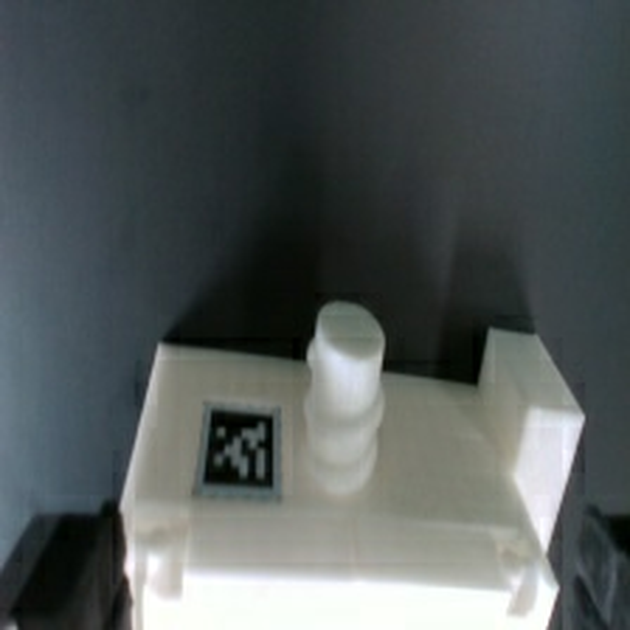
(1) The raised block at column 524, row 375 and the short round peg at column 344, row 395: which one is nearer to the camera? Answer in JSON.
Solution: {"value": "short round peg"}
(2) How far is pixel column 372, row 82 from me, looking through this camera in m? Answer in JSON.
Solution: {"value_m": 0.140}
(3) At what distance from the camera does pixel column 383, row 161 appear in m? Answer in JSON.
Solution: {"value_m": 0.148}
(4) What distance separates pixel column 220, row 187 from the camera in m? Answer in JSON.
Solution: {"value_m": 0.145}
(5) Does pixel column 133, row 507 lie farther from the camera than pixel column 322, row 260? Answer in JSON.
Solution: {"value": false}
